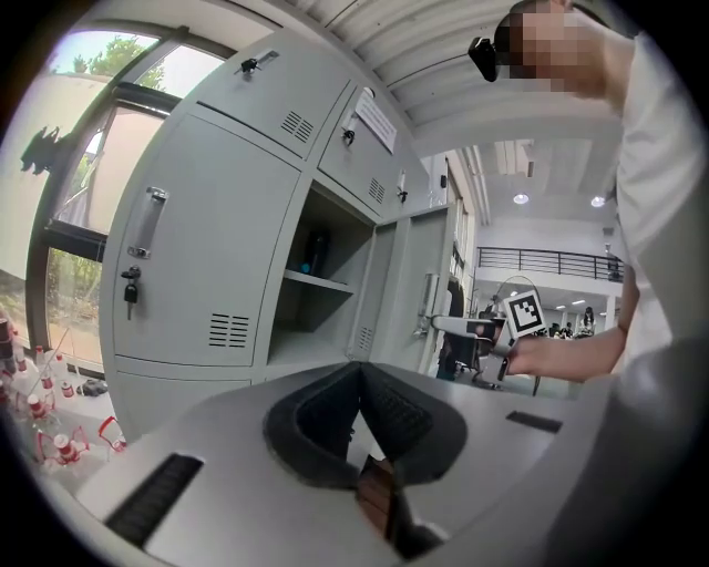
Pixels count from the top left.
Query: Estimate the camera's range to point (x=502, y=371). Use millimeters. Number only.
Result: 204
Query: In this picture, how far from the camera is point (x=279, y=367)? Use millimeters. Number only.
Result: 330
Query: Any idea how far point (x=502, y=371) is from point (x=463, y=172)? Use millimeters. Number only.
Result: 4923
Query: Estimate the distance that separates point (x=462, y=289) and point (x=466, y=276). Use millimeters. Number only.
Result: 2798
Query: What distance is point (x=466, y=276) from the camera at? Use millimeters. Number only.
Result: 4478
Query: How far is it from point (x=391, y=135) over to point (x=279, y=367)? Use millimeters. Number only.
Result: 831
